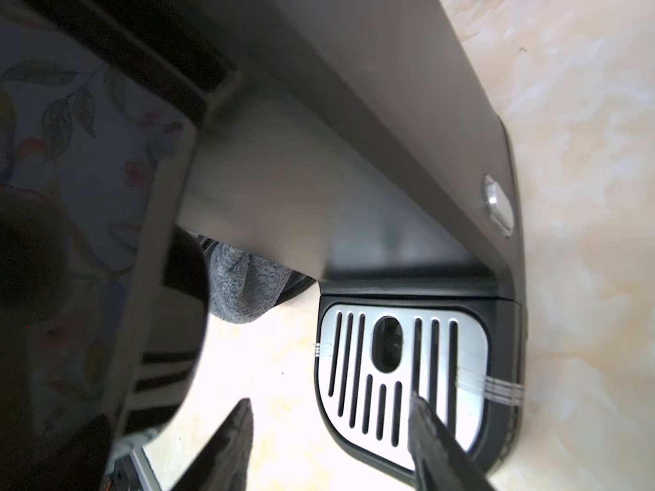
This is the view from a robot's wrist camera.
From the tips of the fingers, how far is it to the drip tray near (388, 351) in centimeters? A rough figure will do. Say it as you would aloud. Eight centimetres.
